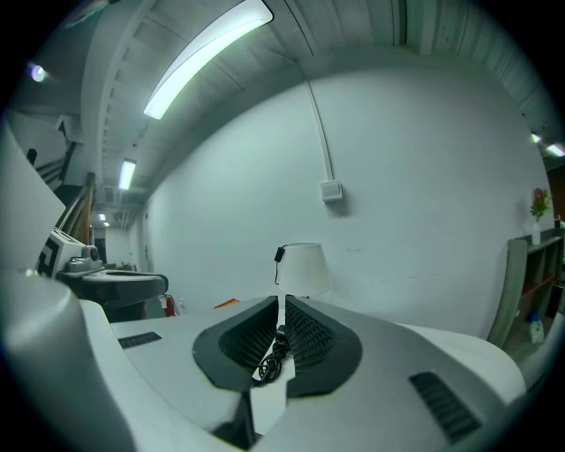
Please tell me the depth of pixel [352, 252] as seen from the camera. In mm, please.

532

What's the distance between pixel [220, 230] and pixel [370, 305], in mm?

990

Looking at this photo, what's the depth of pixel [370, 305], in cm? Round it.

48

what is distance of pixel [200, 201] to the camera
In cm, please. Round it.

103

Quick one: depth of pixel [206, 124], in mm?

1099

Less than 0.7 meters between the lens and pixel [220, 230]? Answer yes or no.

no

